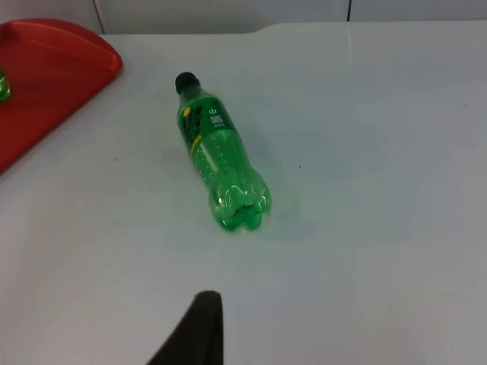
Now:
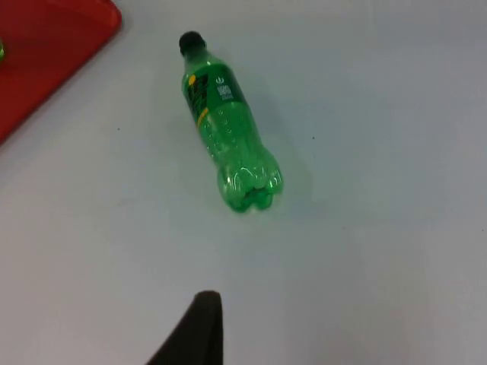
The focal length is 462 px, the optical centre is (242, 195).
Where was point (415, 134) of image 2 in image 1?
[394, 162]
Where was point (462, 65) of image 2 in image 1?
[434, 104]
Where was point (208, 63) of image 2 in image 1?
[202, 97]
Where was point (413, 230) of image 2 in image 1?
[395, 246]
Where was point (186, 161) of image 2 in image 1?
[179, 186]
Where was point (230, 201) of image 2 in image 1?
[220, 218]
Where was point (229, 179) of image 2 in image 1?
[220, 200]
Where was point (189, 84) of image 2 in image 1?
[184, 115]
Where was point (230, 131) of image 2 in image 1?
[221, 154]
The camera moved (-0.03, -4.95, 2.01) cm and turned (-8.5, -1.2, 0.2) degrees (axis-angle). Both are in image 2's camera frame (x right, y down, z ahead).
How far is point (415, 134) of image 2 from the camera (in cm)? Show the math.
Match in image 1: (394, 162)
Lens distortion: small
Without the rotation = (394, 162) rotated by (8.5, 1.2, -0.2) degrees = (408, 91)
Disparity in y = 91 − 134 = -43 px
Pixels from centre = 91 − 195 = -104 px
Depth = (focal length × move down − pixels from centre × move ahead) / disparity = (462 × (-4.95) − (-104) × 2.01) / (-43) = (-2286.9 − (-209.04)) / (-43) = -2077.86 / (-43) = 48.3 cm
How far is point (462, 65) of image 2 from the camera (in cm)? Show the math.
Match in image 1: (434, 104)
Lens distortion: small
Without the rotation = (434, 104) rotated by (8.5, 1.2, -0.2) degrees = (453, 28)
Disparity in y = 28 − 65 = -37 px
Pixels from centre = 28 − 195 = -167 px
Depth = (focal length × move down − pixels from centre × move ahead) / disparity = (462 × (-4.95) − (-167) × 2.01) / (-37) = (-2286.9 − (-335.67)) / (-37) = -1951.23 / (-37) = 52.7 cm
